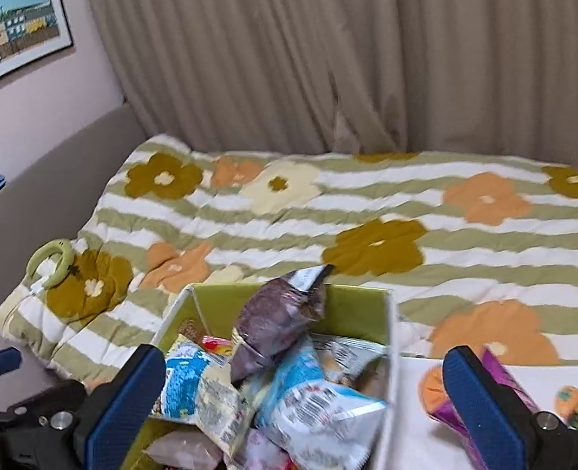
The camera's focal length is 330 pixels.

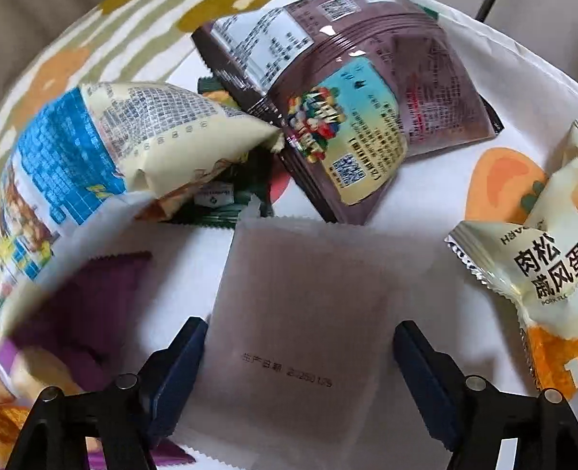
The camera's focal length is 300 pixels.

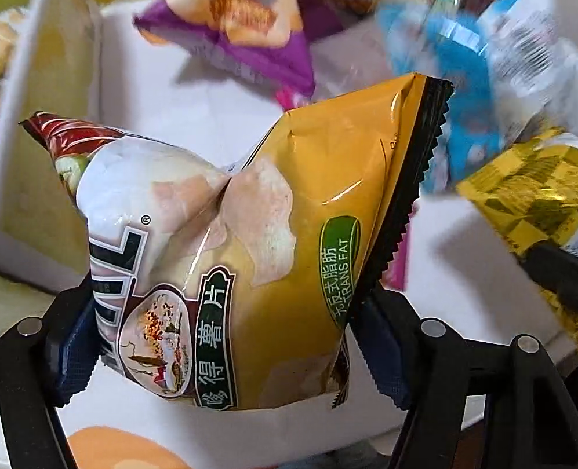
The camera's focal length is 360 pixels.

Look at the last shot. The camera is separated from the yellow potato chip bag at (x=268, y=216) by 0.09 m.
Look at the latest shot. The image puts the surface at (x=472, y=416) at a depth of 0.18 m.
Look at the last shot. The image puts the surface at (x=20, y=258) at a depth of 0.12 m.
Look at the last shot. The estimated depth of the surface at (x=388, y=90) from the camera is 0.08 m.
